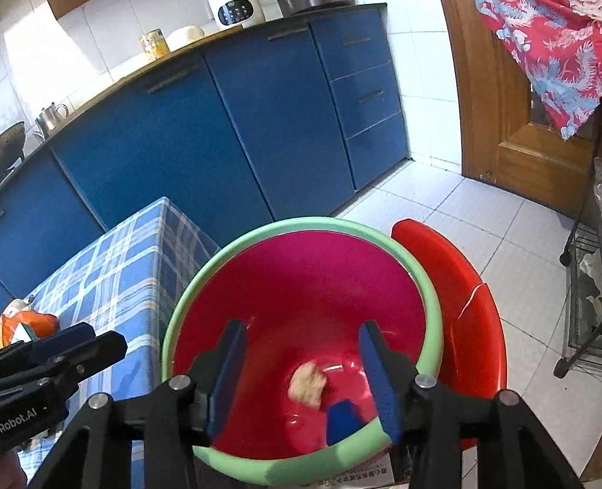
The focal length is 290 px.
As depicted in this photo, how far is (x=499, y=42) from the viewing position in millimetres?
592

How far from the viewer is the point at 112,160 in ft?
1.966

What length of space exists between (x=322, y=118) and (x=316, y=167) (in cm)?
18.0

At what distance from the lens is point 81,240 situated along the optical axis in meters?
0.616

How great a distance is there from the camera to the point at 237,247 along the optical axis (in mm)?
306

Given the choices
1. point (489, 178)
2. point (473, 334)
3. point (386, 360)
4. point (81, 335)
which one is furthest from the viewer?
point (489, 178)

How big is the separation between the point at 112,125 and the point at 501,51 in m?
1.174

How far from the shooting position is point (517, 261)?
2.394ft

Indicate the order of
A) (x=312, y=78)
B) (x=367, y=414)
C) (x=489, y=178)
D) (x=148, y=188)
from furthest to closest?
(x=489, y=178)
(x=312, y=78)
(x=148, y=188)
(x=367, y=414)

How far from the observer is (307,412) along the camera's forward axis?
1.137ft

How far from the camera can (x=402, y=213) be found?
106.6 centimetres

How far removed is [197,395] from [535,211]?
121.3 centimetres

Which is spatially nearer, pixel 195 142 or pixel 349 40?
pixel 195 142

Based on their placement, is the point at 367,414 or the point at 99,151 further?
the point at 99,151

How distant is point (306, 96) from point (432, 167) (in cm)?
70.6

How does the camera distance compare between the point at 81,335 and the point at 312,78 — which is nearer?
the point at 81,335

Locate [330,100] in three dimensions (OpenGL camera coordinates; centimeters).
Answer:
(10.1, 50.7, -92.3)

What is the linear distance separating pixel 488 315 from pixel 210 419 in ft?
0.762

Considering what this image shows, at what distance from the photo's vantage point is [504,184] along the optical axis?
0.939 metres

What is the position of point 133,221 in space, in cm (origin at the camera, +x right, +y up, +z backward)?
(-29.1, 4.1, -44.0)

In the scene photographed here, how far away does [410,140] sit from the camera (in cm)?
124.5

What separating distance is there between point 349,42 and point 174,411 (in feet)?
3.722

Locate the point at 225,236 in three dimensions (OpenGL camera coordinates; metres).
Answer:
(-0.240, 0.025, -0.901)
